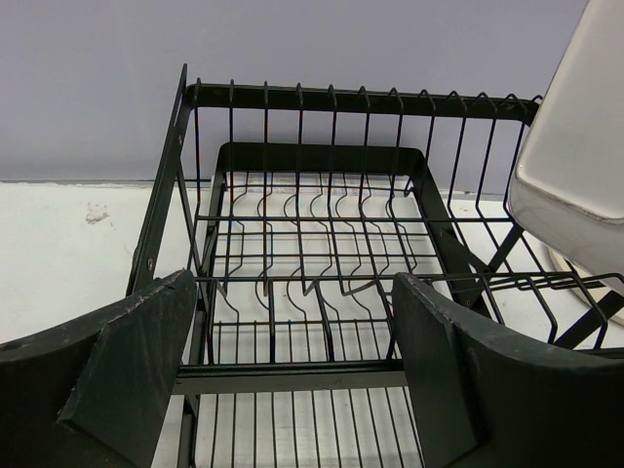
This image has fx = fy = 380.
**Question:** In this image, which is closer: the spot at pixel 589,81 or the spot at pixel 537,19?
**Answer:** the spot at pixel 589,81

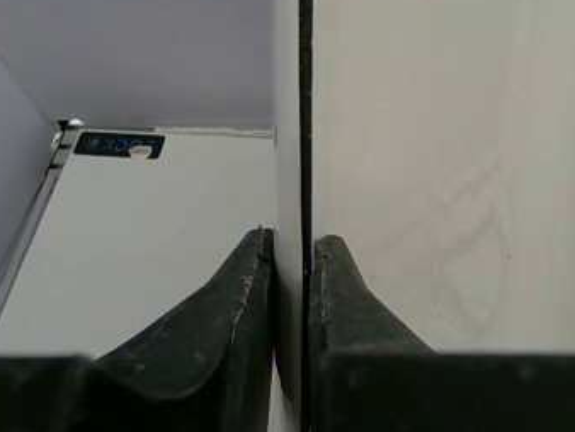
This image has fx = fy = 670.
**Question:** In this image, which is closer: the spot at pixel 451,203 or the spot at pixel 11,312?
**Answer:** the spot at pixel 451,203

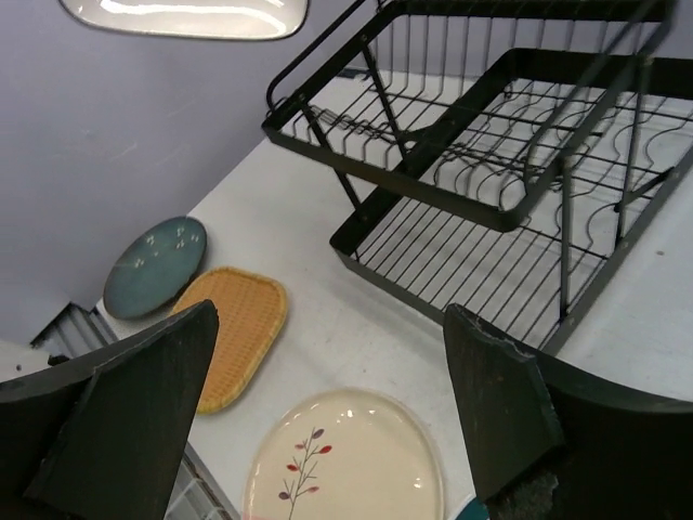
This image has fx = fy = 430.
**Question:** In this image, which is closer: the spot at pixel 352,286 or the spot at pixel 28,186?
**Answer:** the spot at pixel 352,286

